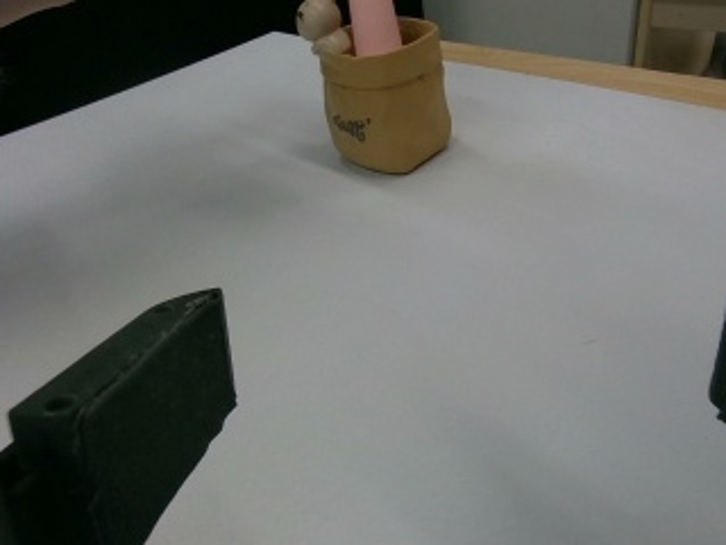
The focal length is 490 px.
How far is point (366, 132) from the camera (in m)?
0.300
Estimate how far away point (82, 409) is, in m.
0.057
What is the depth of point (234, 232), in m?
0.298
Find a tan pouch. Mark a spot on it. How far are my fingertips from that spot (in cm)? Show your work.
Where the fingertips would meet: pixel (464, 310), depth ≈ 11.2 cm
Tan pouch: pixel (384, 96), depth ≈ 28.5 cm
Ahead = object depth − fingertip depth = 28.5 − 11.2 = 17.3 cm
Right of the fingertips ≈ -3.2 cm
Down from the fingertips ≈ -11.1 cm
Straight-line distance = √(ahead² + right² + down²) = √(17.3² + (-3.2)² + (-11.1)²) = 20.8 cm
